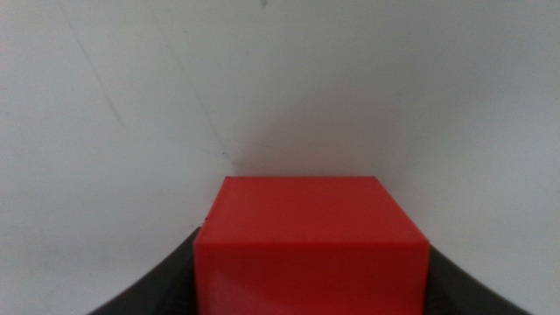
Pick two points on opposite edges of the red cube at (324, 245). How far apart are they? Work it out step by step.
Real span ≈ 5.2 cm
Endpoints: (194, 245), (429, 245)
Span in the image = 429 - 194 = 235 px
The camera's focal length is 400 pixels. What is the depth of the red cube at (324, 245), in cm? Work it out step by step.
Distance from the camera = focal length · real span / span in the image = 400 · 5.2 / 235 = 8.9 cm
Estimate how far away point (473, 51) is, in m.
0.131
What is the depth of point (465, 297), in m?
0.080
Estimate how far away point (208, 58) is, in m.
0.127
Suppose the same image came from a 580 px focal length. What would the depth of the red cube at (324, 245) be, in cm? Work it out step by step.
Distance from the camera = focal length · real span / span in the image = 580 · 5.2 / 235 = 12.8 cm
